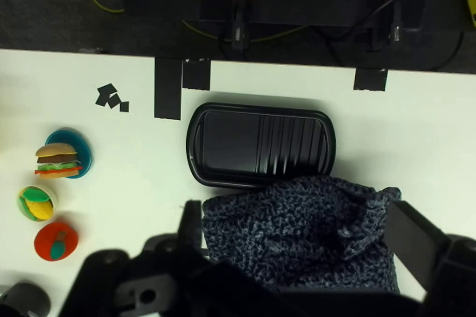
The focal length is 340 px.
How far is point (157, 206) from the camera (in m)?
0.707
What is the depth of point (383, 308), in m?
0.089
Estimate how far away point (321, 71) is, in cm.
57.1
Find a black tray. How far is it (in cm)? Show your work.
Location: (229, 140)
Opposite edges: (185, 142), (335, 153)
Apparent size = √((335 - 185)² + (153 - 142)²) = 150 px
Actual size ≈ 26.3 cm
Depth = focal length · actual size / apparent size = 340 · 26.3 / 150 = 59.6 cm
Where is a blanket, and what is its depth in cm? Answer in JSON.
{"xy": [271, 233], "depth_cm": 55.8}
